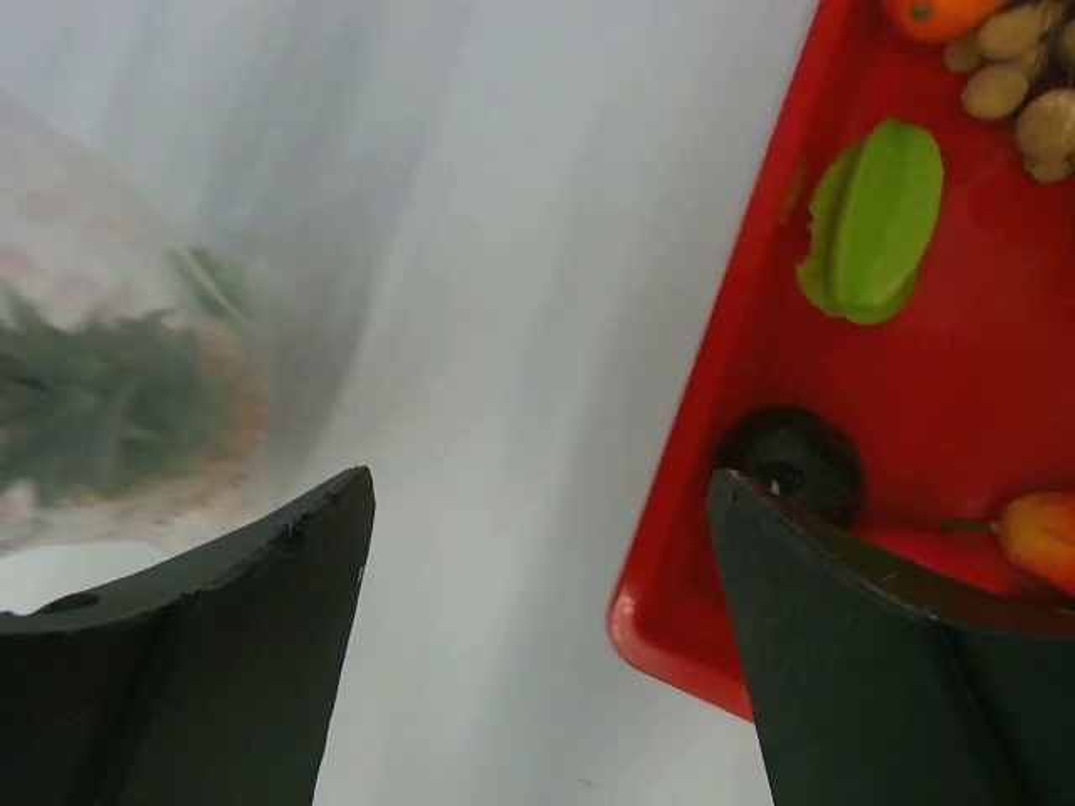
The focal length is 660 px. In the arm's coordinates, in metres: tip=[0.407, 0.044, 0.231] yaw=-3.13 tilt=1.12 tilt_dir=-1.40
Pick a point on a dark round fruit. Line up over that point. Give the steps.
Dark round fruit: pixel (790, 462)
Where the gripper would land: (638, 500)
Gap right in the image ≈ 0.062 m
Gap up in the image ≈ 0.016 m
Image right, in the arm's axes = (cos(yaw), sin(yaw)) = (cos(-3.13), sin(-3.13)) = (-1.000, -0.012)
Image up, in the arm's axes = (-sin(yaw), cos(yaw)) = (0.012, -1.000)
Move = gap right · image right + gap up · image up = 0.062 · (-1.000, -0.012) + 0.016 · (0.012, -1.000) = (-0.062, -0.017) m
Target = tip + move = (0.407, 0.044) + (-0.062, -0.017) = (0.345, 0.027) m
Length of the move = √((-0.062)² + (-0.017)²) = 0.064 m
Lined up to begin with (within 0.02 m)? 0.064 ≥ 0.02, so no
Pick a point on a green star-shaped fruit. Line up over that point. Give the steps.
Green star-shaped fruit: pixel (870, 219)
Where the gripper would land: (638, 500)
Gap right in the image ≈ 0.103 m
Gap up in the image ≈ 0.118 m
Image right, in the arm's axes = (cos(yaw), sin(yaw)) = (cos(-3.13), sin(-3.13)) = (-1.000, -0.012)
Image up, in the arm's axes = (-sin(yaw), cos(yaw)) = (0.012, -1.000)
Move = gap right · image right + gap up · image up = 0.103 · (-1.000, -0.012) + 0.118 · (0.012, -1.000) = (-0.102, -0.119) m
Target = tip + move = (0.407, 0.044) + (-0.102, -0.119) = (0.305, -0.075) m
Length of the move = √((-0.102)² + (-0.119)²) = 0.157 m
Lined up to begin with (within 0.02 m)? 0.157 ≥ 0.02, so no
